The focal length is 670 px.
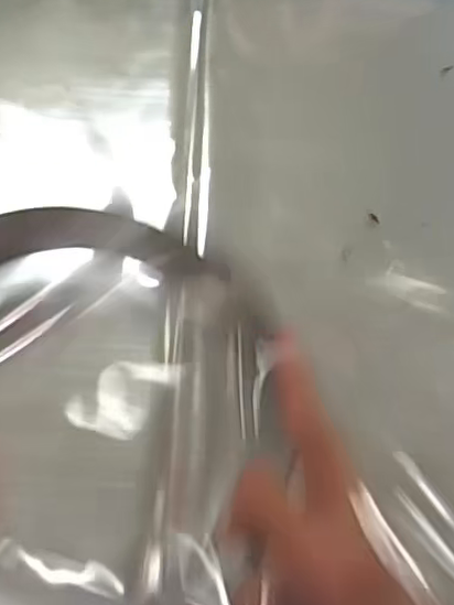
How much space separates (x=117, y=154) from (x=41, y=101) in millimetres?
74

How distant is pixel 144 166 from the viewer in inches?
18.76

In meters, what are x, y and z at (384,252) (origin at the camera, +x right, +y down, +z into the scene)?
(0.106, -0.036, 0.477)

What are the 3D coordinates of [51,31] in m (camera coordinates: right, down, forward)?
(-0.140, -0.216, 0.496)

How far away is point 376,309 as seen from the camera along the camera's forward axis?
46.0 centimetres

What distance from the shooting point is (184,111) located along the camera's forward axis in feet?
1.62

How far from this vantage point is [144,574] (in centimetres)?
40.7

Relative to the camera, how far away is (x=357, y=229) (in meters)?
0.48

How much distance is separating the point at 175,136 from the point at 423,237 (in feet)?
0.62

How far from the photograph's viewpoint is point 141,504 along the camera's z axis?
0.41m

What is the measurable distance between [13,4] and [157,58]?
130 millimetres

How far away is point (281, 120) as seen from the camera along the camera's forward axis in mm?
496

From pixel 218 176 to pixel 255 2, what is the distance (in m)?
0.17

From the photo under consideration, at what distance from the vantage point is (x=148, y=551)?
40.9 centimetres

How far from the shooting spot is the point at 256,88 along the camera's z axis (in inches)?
19.85

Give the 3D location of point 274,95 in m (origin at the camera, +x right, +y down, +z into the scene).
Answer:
(0.037, -0.159, 0.502)

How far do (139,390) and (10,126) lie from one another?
215 mm
